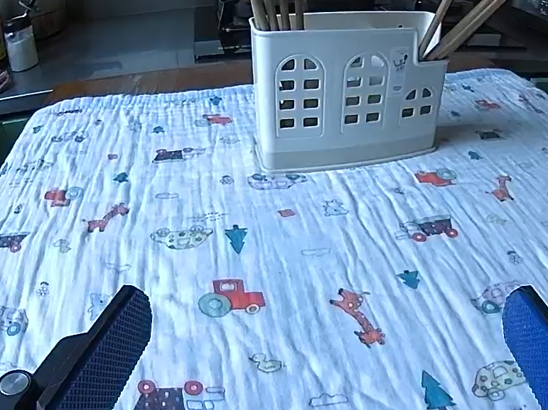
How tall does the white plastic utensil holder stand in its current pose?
14.1 cm.
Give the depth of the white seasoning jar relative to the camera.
68.5 cm.
